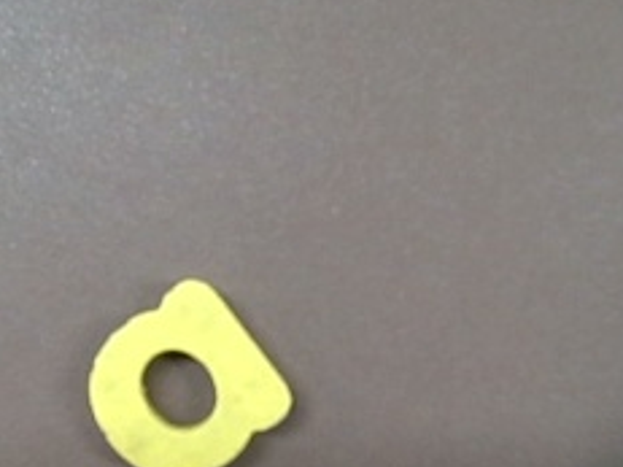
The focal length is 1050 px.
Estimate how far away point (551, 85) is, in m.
0.151
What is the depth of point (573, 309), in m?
0.152
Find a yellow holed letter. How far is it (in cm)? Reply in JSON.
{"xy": [192, 325], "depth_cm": 15.0}
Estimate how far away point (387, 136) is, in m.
0.152
